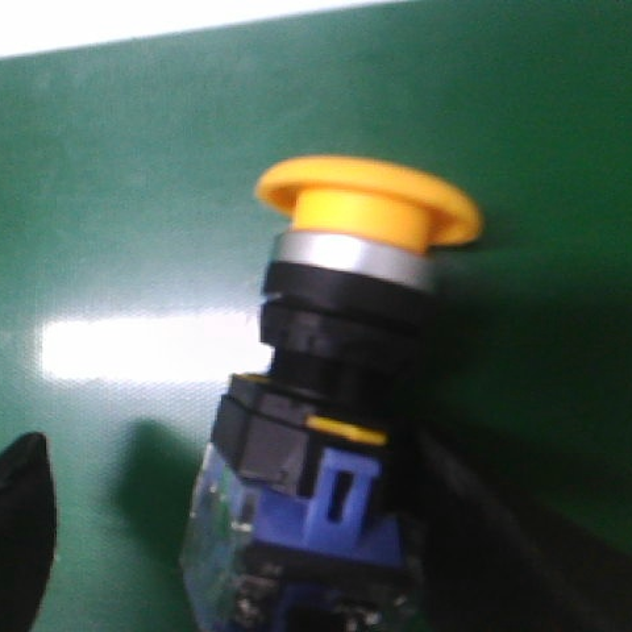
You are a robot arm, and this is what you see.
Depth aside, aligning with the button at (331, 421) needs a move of 1.3 cm to the right and 2.2 cm up.
